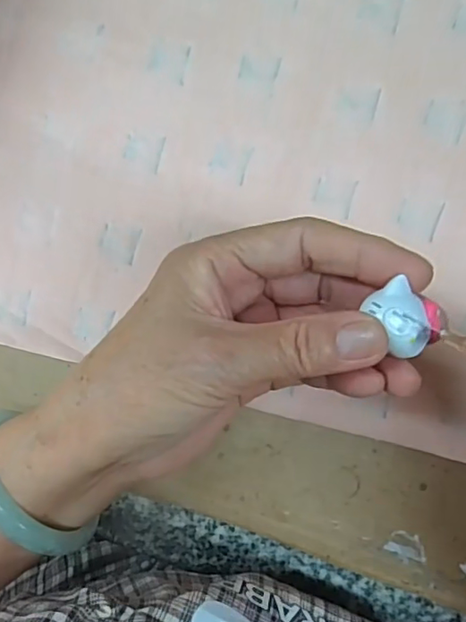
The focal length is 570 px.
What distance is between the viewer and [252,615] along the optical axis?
0.21 metres

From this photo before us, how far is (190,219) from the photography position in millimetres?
284

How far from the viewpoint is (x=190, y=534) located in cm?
27.8

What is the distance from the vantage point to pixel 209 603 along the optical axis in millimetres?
203

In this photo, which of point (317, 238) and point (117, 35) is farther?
point (117, 35)

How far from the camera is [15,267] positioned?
10.98 inches

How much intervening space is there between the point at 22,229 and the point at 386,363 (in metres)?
0.18

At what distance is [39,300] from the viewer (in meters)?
0.28

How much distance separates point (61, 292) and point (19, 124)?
8.4 centimetres

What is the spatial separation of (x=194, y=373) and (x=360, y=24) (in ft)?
0.67

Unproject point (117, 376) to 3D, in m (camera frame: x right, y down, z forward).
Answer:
(-0.039, 0.022, 0.186)

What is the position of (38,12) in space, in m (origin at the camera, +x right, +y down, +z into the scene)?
(-0.096, -0.143, 0.291)

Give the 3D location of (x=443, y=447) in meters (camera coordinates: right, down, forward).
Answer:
(0.100, 0.066, 0.279)

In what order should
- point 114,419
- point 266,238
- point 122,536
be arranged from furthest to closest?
point 122,536
point 266,238
point 114,419

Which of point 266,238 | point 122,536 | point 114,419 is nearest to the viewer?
point 114,419

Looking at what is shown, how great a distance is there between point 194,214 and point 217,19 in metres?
0.09

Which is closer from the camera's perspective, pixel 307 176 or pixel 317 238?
pixel 317 238

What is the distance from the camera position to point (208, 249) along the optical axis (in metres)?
0.20

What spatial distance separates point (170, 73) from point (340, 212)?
0.10m

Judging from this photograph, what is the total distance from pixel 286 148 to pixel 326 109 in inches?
0.99

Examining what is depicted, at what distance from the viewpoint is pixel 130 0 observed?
29.4 cm

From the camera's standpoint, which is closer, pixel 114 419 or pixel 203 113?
pixel 114 419

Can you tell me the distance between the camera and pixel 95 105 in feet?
0.94
